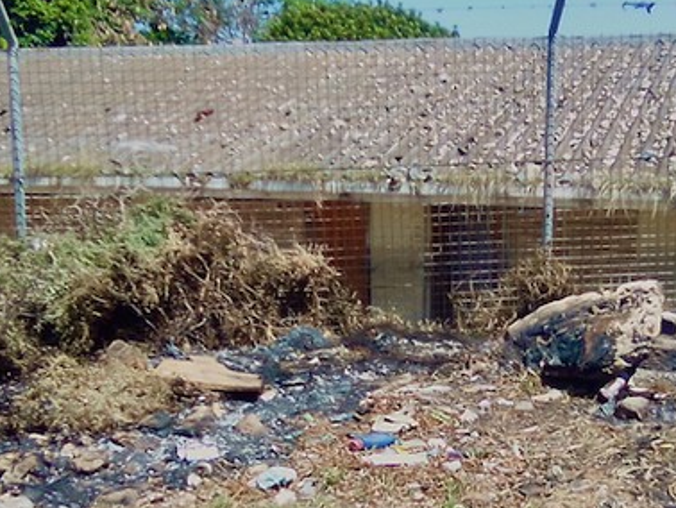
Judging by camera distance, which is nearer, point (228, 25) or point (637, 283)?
point (637, 283)

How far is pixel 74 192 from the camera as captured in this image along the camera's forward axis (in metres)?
7.36

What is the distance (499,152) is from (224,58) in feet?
14.7

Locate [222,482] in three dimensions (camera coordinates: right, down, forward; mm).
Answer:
(-576, 1140, 4501)

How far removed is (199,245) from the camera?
6.39m

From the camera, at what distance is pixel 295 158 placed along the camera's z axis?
955cm

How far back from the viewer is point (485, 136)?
31.6 feet

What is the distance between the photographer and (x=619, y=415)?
5167mm

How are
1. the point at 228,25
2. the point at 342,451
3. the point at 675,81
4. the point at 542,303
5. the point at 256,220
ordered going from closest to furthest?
the point at 342,451, the point at 542,303, the point at 256,220, the point at 675,81, the point at 228,25

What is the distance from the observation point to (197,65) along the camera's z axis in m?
12.0

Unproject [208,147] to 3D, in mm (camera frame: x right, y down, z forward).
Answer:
(-1379, -1124, 10003)

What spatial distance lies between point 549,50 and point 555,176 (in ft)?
4.46

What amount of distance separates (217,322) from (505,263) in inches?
95.1

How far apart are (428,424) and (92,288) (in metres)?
2.35

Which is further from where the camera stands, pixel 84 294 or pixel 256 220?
pixel 256 220

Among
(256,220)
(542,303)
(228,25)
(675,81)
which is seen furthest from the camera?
(228,25)

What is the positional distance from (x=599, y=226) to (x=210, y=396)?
3.69 m

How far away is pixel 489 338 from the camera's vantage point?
6757 mm

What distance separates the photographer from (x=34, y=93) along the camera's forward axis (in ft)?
38.8

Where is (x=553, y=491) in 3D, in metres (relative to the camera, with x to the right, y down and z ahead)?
(1.03, 1.13, 4.20)

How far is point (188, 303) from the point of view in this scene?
630 centimetres

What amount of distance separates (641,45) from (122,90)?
6559 mm
